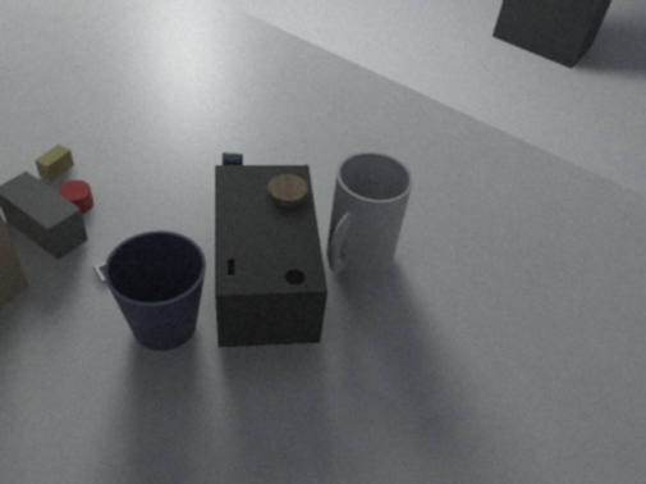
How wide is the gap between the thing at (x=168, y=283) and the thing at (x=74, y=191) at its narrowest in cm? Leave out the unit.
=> 14.9
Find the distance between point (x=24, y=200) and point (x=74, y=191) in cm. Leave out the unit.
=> 6.0
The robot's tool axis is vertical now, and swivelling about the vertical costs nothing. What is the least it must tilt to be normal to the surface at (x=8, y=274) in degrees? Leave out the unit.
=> 90
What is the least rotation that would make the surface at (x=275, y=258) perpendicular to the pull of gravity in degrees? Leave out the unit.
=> 0
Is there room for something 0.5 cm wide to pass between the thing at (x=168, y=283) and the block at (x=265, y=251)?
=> Yes
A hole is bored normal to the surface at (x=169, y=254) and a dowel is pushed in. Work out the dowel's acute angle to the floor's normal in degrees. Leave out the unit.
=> 81
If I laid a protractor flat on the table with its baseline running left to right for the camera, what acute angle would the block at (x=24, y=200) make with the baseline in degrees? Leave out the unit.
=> 37
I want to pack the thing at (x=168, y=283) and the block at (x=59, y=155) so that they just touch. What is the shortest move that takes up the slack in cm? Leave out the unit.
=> 21.6
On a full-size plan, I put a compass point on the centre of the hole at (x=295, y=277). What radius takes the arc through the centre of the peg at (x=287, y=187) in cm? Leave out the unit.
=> 11.2
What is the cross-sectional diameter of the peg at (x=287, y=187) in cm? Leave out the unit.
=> 4.0
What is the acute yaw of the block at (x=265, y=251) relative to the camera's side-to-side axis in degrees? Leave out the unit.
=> 84
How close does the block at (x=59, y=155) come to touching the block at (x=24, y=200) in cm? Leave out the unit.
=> 3.6
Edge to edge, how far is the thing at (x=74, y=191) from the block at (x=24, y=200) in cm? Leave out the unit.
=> 1.1
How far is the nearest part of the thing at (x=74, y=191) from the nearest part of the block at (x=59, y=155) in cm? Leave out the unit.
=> 3.6
